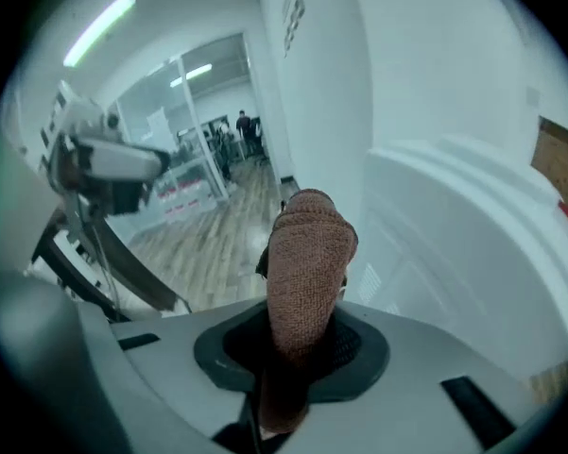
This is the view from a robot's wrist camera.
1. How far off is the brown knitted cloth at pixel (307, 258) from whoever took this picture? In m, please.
0.074
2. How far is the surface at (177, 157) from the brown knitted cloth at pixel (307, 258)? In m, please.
2.748
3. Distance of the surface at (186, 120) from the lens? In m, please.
1.608
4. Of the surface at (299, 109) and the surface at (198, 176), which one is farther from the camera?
surface at (198, 176)
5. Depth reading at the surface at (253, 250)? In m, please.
1.267
